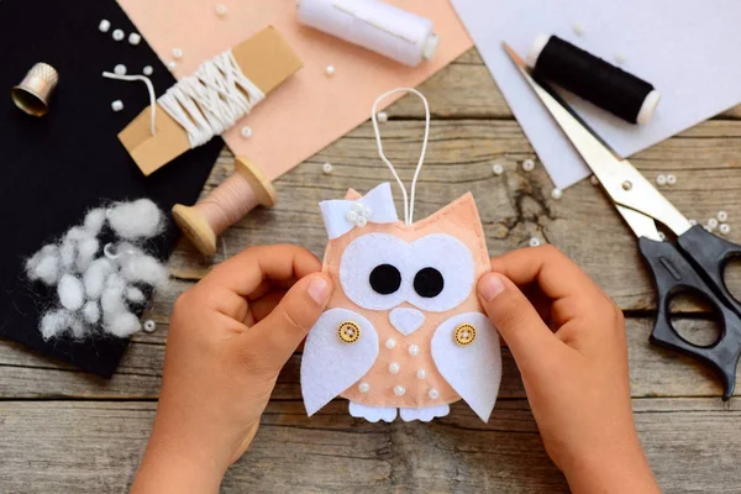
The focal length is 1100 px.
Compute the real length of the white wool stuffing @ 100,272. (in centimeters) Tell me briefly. around 7.5 cm
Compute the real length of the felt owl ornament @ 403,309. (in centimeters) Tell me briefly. around 13.0 cm
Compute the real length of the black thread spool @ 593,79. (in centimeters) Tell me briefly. around 6.1 cm
